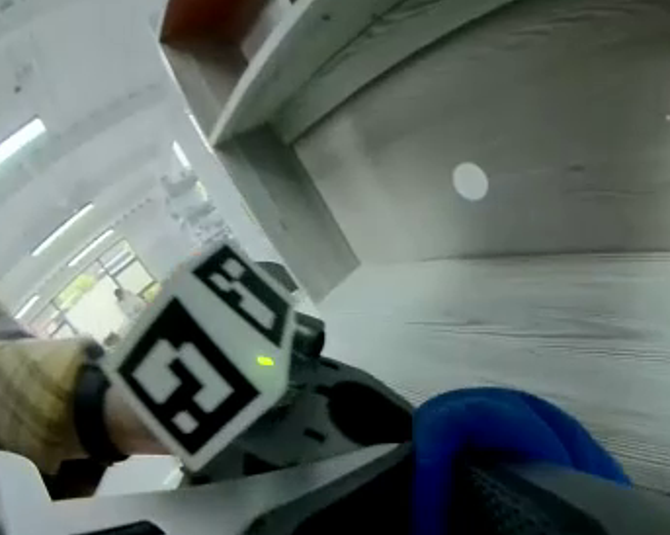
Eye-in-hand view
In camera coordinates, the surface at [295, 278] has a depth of five hundred fifty-seven millimetres.
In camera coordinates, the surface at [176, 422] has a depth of one hundred twelve millimetres.
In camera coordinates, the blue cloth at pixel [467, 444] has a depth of seventy-six millimetres.
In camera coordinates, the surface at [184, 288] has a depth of one hundred eleven millimetres.
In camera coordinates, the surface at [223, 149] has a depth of four hundred ninety-six millimetres.
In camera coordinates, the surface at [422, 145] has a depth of three hundred fifty-six millimetres.
